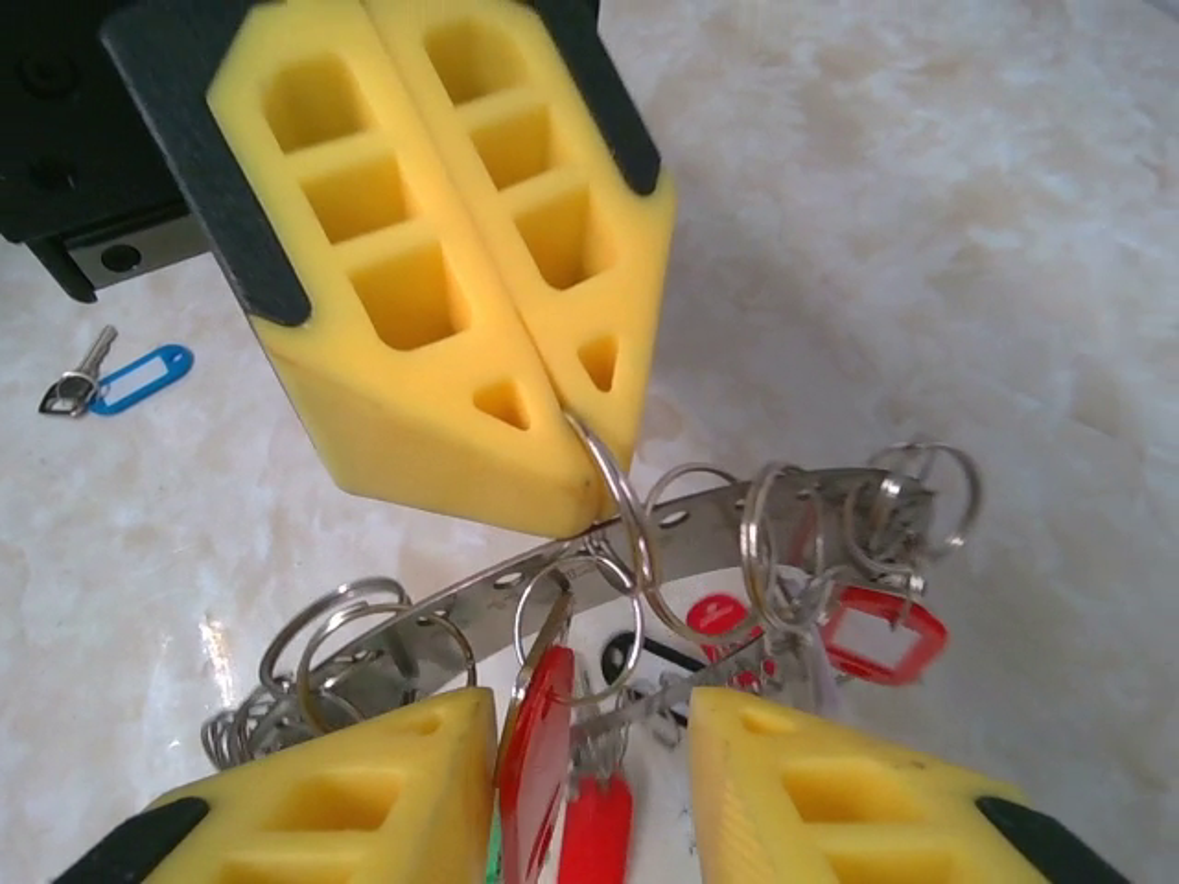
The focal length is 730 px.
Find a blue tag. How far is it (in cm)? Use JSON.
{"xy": [124, 387], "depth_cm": 33.2}
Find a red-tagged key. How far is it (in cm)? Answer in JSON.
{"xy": [595, 842], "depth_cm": 22.6}
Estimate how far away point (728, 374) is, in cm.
32.5
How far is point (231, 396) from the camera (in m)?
0.329
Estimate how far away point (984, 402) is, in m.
0.313
